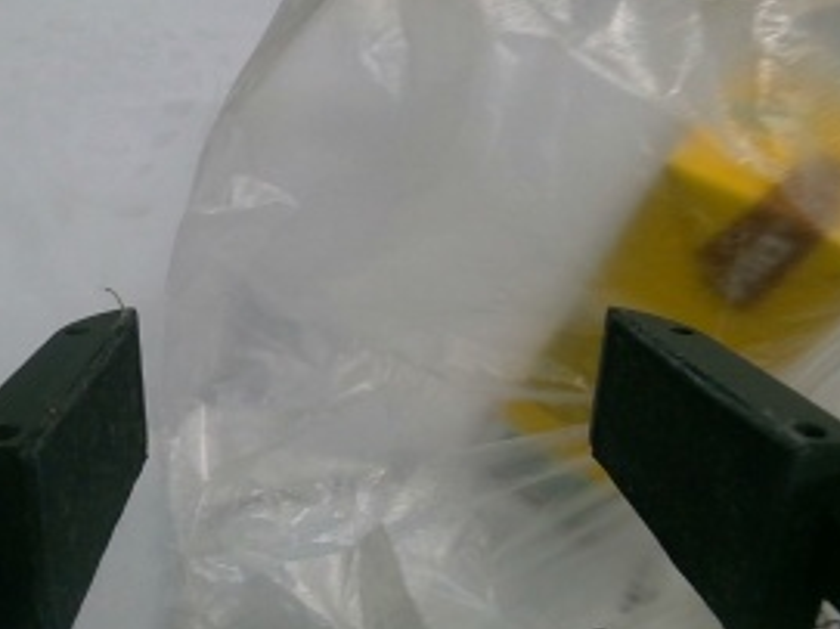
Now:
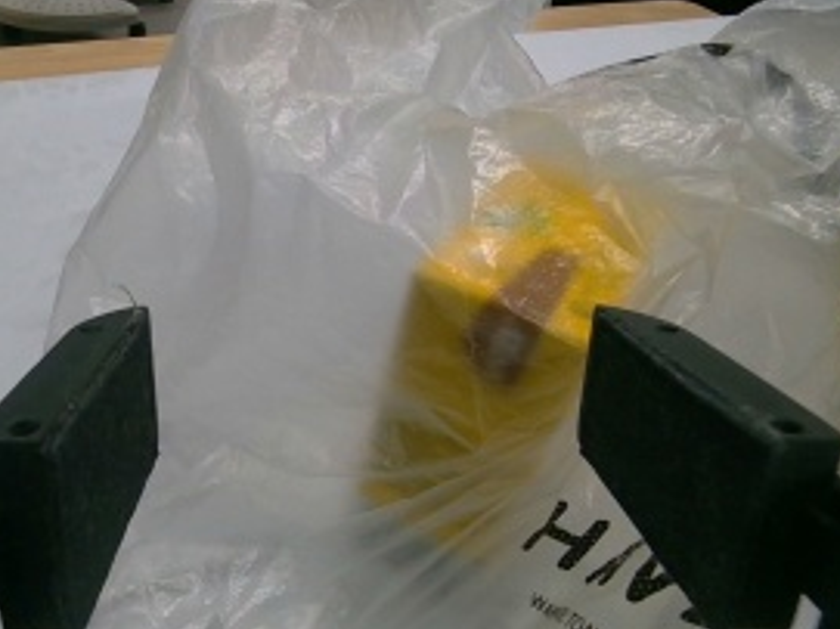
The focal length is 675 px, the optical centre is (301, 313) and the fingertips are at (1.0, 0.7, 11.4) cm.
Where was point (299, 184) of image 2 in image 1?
[545, 49]
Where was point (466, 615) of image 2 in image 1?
[623, 558]
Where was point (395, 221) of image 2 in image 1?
[674, 98]
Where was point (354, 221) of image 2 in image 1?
[619, 96]
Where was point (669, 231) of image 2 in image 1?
out of view
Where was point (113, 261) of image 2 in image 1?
[269, 135]
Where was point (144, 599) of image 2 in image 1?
[269, 506]
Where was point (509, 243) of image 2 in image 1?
[800, 136]
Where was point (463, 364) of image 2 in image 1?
[702, 275]
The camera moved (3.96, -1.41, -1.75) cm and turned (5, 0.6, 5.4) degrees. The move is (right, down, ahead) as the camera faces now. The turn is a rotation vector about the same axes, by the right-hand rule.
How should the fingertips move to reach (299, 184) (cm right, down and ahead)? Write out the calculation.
Same point in image 1: (545, 49)
Lens distortion: small
Without the rotation = (545, 49) rotated by (-5, -0.6, -5.4) degrees = (507, 95)
Shift in x = 507 - 299 = 208 px
Pixels from centre = 507 - 301 = 206 px
Depth = (focal length * move right - pixels from centre * move ahead) / shift = (675 * 3.96 - 206 * (-1.75)) / 208 = (2673 - (-360.5)) / 208 = 3033.5 / 208 = 14.6 cm
Right of the camera = (x - centre x) * depth / focal length = (299 - 301) * 14.6 / 675 = 0.0 cm
Down from the camera = (y - centre y) * depth / focal length = (184 - 313) * 14.6 / 675 = -2.8 cm
From the fingertips = (right, down, depth) - fingertips = (0.0, -2.8, 14.6) - (1.0, 0.7, 11.4) = (-1.0, -3.5, 3.2) cm
Between the fingers? no
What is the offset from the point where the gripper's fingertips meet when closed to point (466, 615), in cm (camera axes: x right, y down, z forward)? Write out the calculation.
Same point in image 1: (623, 558)
Lens distortion: small
Without the rotation = (623, 558) rotated by (-5, -0.6, -5.4) degrees = (650, 593)
Shift in x = 650 - 466 = 184 px
Pixels from centre = 650 - 301 = 349 px
Depth = (focal length * move right - pixels from centre * move ahead) / shift = (675 * 3.96 - 349 * (-1.75)) / 184 = (2673 - (-610.75)) / 184 = 3283.75 / 184 = 17.8 cm
Right of the camera = (x - centre x) * depth / focal length = (466 - 301) * 17.8 / 675 = 4.4 cm
Down from the camera = (y - centre y) * depth / focal length = (615 - 313) * 17.8 / 675 = 8.0 cm
From the fingertips = (right, down, depth) - fingertips = (4.4, 8.0, 17.8) - (1.0, 0.7, 11.4) = (3.4, 7.3, 6.4) cm
Between the fingers? no
